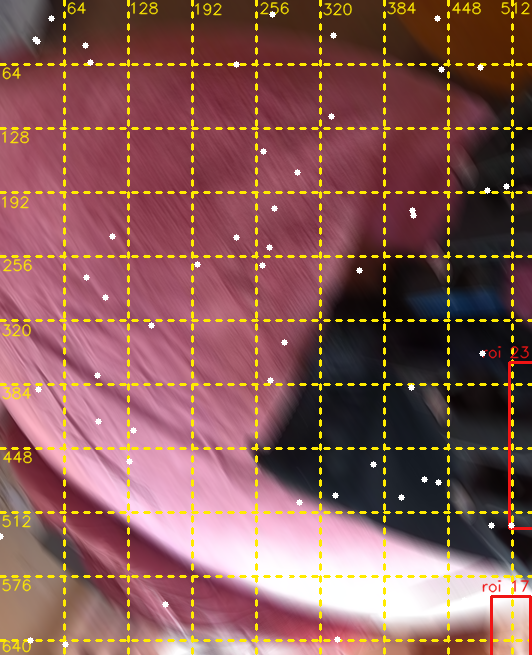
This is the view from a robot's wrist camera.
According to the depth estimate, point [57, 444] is 48.3 cm from the camera.
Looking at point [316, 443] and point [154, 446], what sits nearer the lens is point [316, 443].
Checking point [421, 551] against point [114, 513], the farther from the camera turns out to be point [114, 513].
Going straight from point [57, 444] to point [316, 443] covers 57.1 cm.
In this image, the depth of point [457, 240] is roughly 6.8 cm.
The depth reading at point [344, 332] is 11.2 cm.
